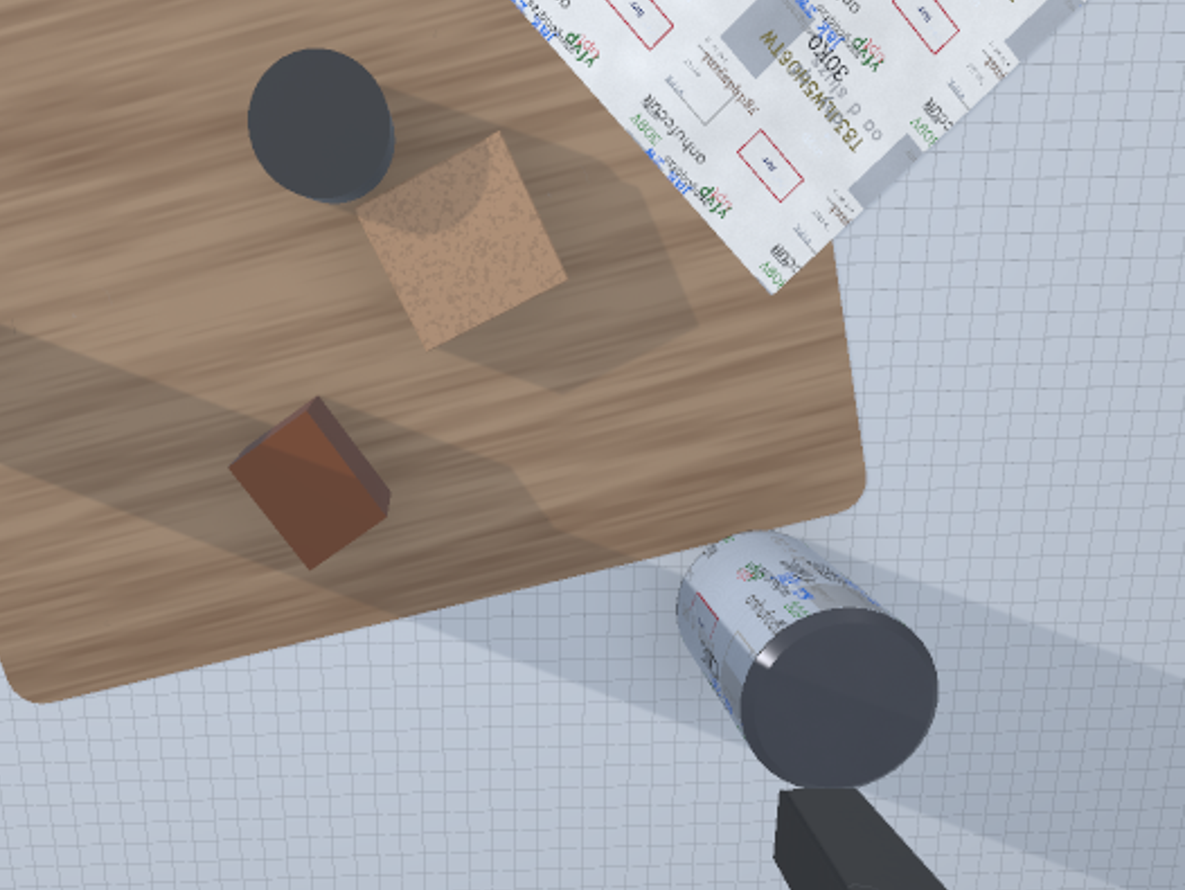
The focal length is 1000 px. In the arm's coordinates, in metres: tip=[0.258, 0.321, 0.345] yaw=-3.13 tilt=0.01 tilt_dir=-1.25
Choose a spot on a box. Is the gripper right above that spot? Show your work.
Box: pixel (462, 242)
Spot straight below the gripper: (411, 398)
Error right in the picture ≈ 0.023 m
Error up in the picture ≈ 0.067 m
Picture right, in the arm's axes = (cos(yaw), sin(yaw)) = (cos(-3.13), sin(-3.13)) = (-1.000, -0.012)
Picture up, in the arm's axes = (-sin(yaw), cos(yaw)) = (0.012, -1.000)
Move = error right × picture right + error up × picture up = 0.023 × (-1.000, -0.012) + 0.067 × (0.012, -1.000) = (-0.022, -0.067) m
Goal = tip + move = (0.258, 0.321) + (-0.022, -0.067) = (0.236, 0.254) m
Length of the move = √((-0.022)² + (-0.067)²) = 0.071 m
Lined up (within 0.02 m)? 0.071 ≥ 0.02, so no
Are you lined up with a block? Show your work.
Block: pixel (312, 483)
Spot straight below the gripper: (411, 398)
Error right in the picture ≈ -0.039 m
Error up in the picture ≈ -0.029 m
Picture right, in the arm's axes = (cos(yaw), sin(yaw)) = (cos(-3.13), sin(-3.13)) = (-1.000, -0.012)
Picture up, in the arm's axes = (-sin(yaw), cos(yaw)) = (0.012, -1.000)
Move = error right × picture right + error up × picture up = -0.039 × (-1.000, -0.012) + (-0.029) × (0.012, -1.000) = (0.039, 0.029) m
Goal = tip + move = (0.258, 0.321) + (0.039, 0.029) = (0.297, 0.350) m
Length of the move = √(0.039² + 0.029²) = 0.049 m
Lined up (within 0.02 m)? 0.049 ≥ 0.02, so no
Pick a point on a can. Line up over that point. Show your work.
Can: pixel (805, 661)
Spot straight below the gripper: (411, 398)
Error right in the picture ≈ 0.144 m
Error up in the picture ≈ -0.080 m
Picture right, in the arm's axes = (cos(yaw), sin(yaw)) = (cos(-3.13), sin(-3.13)) = (-1.000, -0.012)
Picture up, in the arm's axes = (-sin(yaw), cos(yaw)) = (0.012, -1.000)
Move = error right × picture right + error up × picture up = 0.144 × (-1.000, -0.012) + (-0.080) × (0.012, -1.000) = (-0.145, 0.078) m
Goal = tip + move = (0.258, 0.321) + (-0.145, 0.078) = (0.113, 0.399) m
Length of the move = √((-0.145)² + 0.078²) = 0.165 m
Lined up to begin with (within 0.02 m)? 0.165 ≥ 0.02, so no
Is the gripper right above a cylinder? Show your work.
Cylinder: pixel (321, 127)
Spot straight below the gripper: (411, 398)
Error right in the picture ≈ -0.031 m
Error up in the picture ≈ 0.108 m
Picture right, in the arm's axes = (cos(yaw), sin(yaw)) = (cos(-3.13), sin(-3.13)) = (-1.000, -0.012)
Picture up, in the arm's axes = (-sin(yaw), cos(yaw)) = (0.012, -1.000)
Move = error right × picture right + error up × picture up = -0.031 × (-1.000, -0.012) + 0.108 × (0.012, -1.000) = (0.032, -0.108) m
Goal = tip + move = (0.258, 0.321) + (0.032, -0.108) = (0.290, 0.213) m
Length of the move = √(0.032² + (-0.108)²) = 0.113 m
Lined up (within 0.02 m)? 0.113 ≥ 0.02, so no
